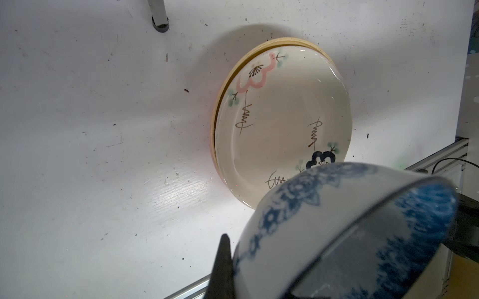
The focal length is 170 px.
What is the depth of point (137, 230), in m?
0.209
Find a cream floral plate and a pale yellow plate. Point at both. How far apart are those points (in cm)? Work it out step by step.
Cream floral plate: at (280, 123), depth: about 22.3 cm
Pale yellow plate: at (285, 41), depth: about 18.8 cm
Difference across the image: about 8.2 cm
Depth difference = 22.3 - 18.8 = 3.5 cm
Straight-line distance = sqrt(difference across the image^2 + depth difference^2) = sqrt(8.2^2 + 3.5^2) = 8.9 cm
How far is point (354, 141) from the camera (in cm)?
31.7
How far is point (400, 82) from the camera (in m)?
0.334
